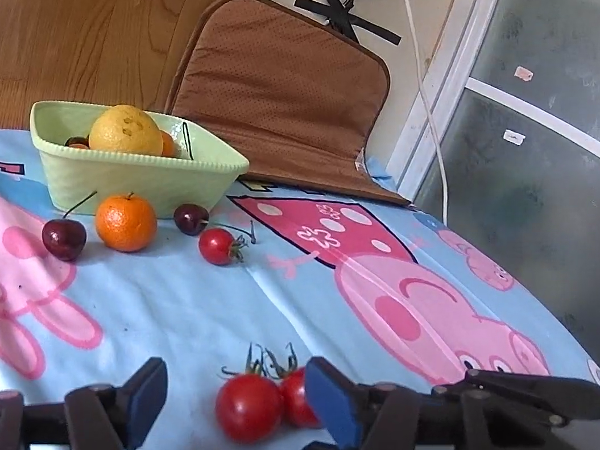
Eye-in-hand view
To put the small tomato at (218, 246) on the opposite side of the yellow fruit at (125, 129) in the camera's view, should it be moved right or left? left
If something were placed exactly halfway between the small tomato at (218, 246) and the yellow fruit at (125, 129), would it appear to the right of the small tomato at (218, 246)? no
